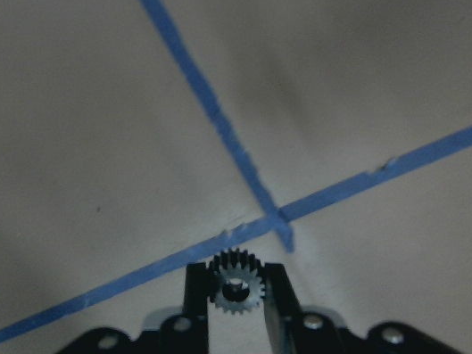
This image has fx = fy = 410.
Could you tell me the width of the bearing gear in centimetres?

Around 1.6 centimeters across.

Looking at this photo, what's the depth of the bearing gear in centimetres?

Roughly 14.4 centimeters from the viewpoint.

